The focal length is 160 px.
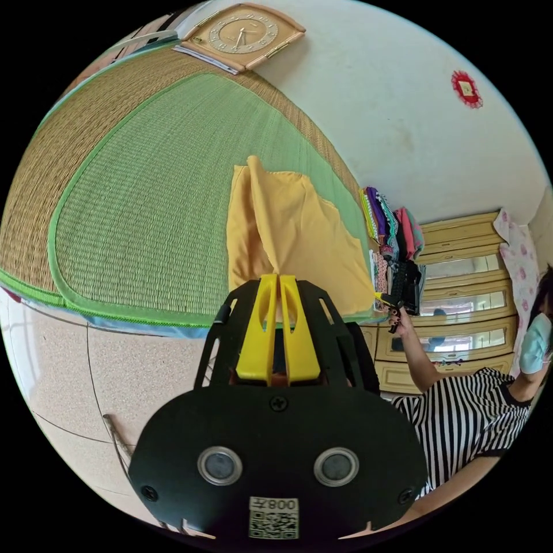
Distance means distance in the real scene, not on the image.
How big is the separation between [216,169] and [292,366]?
261mm

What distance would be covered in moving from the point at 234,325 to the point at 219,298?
0.114 metres

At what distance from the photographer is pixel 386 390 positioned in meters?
1.043

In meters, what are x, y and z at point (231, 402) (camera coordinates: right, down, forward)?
(-0.017, 0.043, 0.046)

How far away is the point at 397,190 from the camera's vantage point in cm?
80.2

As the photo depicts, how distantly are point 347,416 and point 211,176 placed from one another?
27.3 cm

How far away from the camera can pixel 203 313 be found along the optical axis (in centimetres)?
16.8

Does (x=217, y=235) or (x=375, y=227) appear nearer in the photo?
(x=217, y=235)

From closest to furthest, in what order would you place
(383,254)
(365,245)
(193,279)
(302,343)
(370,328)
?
(302,343) < (193,279) < (365,245) < (383,254) < (370,328)

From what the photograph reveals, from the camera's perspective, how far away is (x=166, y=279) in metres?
0.144

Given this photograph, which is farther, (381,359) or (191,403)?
(381,359)

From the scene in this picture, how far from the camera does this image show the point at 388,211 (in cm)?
72.1

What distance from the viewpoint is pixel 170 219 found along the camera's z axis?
0.494ft

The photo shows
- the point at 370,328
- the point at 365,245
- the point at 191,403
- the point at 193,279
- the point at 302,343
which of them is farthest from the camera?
the point at 370,328

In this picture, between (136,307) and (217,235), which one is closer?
(136,307)

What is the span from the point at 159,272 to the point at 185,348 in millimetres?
505

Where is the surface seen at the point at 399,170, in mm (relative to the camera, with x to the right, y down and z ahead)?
(684, -625, 635)

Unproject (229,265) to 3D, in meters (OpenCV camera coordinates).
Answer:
(-0.061, -0.018, 0.194)

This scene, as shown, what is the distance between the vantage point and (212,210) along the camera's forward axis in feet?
0.624

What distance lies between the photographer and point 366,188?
793mm

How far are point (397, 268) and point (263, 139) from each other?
1.028 metres

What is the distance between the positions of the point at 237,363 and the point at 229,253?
0.508ft

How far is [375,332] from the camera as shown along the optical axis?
4.101 ft
